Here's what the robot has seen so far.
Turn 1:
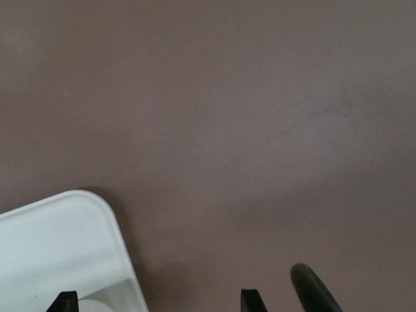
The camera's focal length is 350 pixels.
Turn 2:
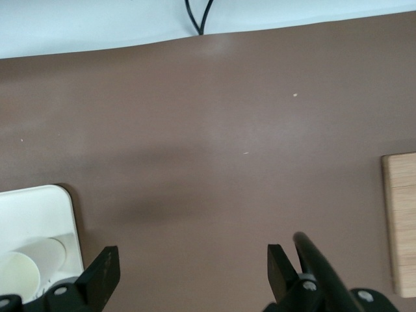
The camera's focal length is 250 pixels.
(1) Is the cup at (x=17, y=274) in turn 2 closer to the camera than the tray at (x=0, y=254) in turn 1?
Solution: No
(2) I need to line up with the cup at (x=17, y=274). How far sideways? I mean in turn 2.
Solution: 0.267 m left
